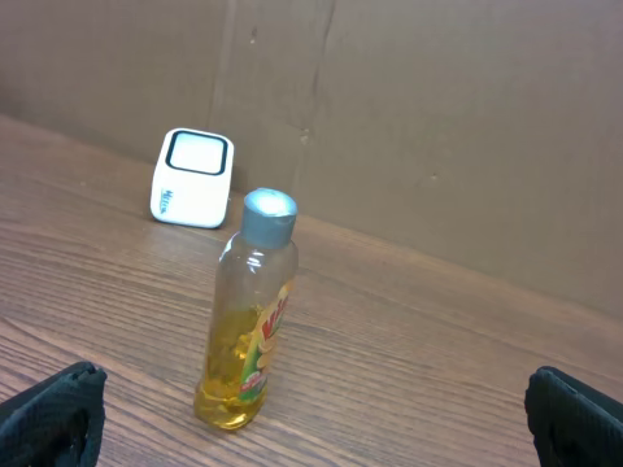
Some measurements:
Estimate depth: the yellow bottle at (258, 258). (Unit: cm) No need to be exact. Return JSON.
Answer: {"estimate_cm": 24}
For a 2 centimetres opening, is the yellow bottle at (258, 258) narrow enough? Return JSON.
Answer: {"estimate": false}
